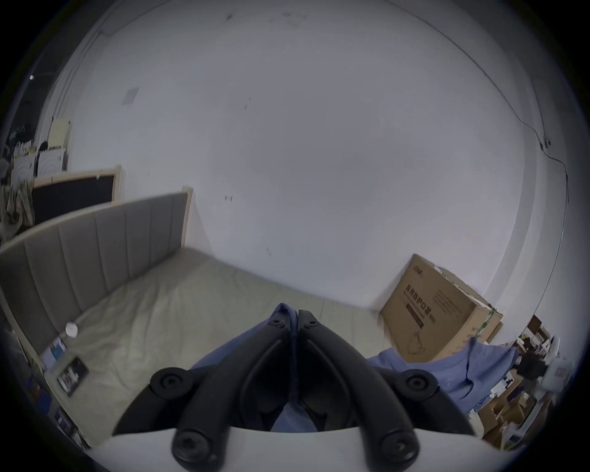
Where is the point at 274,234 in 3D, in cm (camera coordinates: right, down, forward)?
(-12.2, -1.1, 103.0)

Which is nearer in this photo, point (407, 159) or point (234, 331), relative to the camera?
point (234, 331)

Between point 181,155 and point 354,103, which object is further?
point 181,155

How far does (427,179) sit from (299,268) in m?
0.99

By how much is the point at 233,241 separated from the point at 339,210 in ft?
2.20

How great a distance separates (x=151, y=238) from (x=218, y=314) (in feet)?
1.67

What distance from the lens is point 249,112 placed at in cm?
82.8

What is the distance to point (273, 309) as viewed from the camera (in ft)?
2.75

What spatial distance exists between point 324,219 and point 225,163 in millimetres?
675

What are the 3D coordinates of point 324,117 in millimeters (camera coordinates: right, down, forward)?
(163, -662, 817)

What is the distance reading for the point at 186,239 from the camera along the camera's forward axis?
1.08 metres

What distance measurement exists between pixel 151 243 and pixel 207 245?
411 millimetres

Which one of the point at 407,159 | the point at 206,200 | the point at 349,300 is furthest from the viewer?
the point at 349,300

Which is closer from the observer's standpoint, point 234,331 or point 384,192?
point 234,331

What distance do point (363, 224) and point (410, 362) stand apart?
0.83m

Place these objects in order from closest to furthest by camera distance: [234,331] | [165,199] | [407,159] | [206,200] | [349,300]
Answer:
[234,331] → [165,199] → [407,159] → [206,200] → [349,300]

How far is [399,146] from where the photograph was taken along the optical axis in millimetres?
815

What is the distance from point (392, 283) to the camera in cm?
107.5

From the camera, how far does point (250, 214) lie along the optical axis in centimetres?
100.6

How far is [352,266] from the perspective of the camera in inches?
41.50

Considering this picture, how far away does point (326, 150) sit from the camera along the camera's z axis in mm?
873

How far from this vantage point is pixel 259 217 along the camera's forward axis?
100.7 cm

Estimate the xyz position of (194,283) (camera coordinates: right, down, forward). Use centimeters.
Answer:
(-51.3, 23.8, 77.8)
